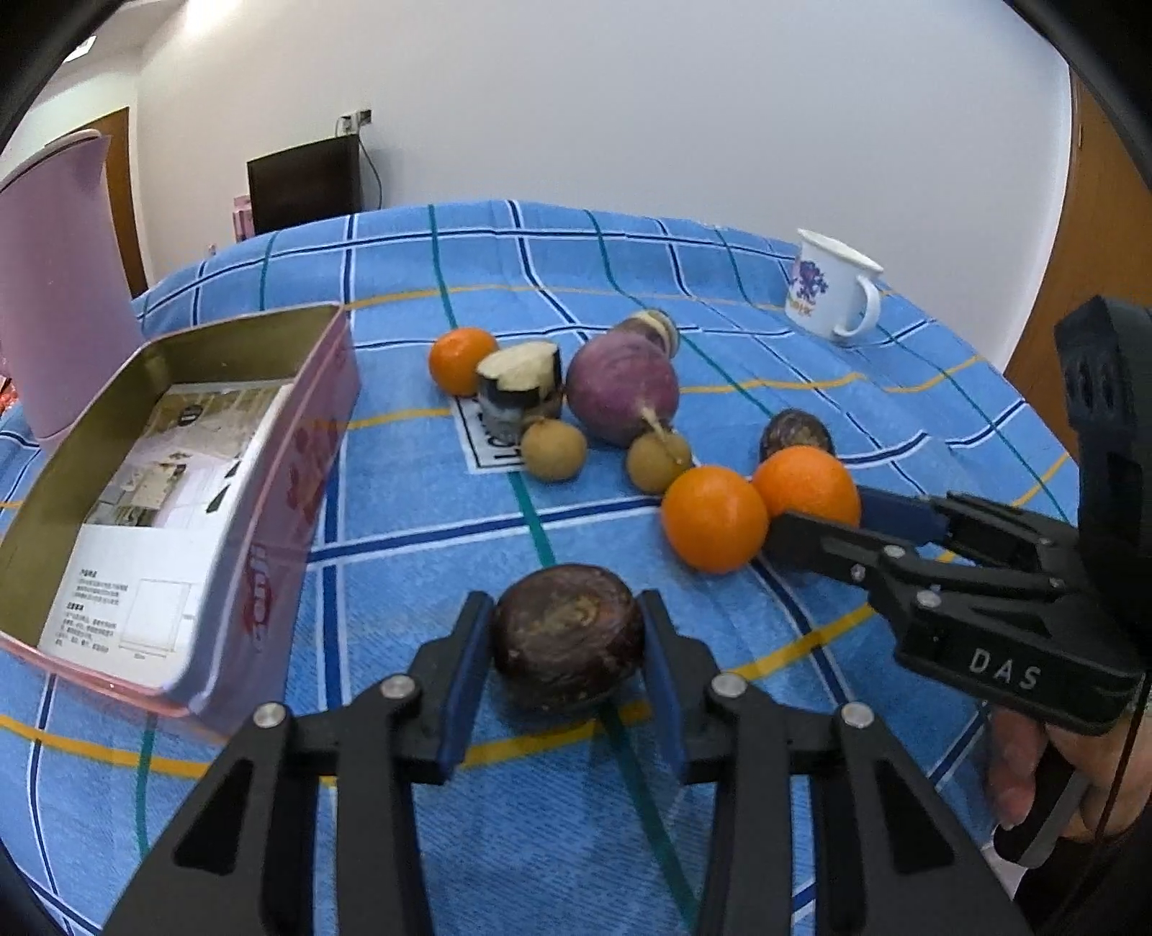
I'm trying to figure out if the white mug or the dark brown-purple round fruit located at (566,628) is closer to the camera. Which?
the dark brown-purple round fruit
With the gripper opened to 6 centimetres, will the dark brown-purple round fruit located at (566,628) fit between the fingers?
yes
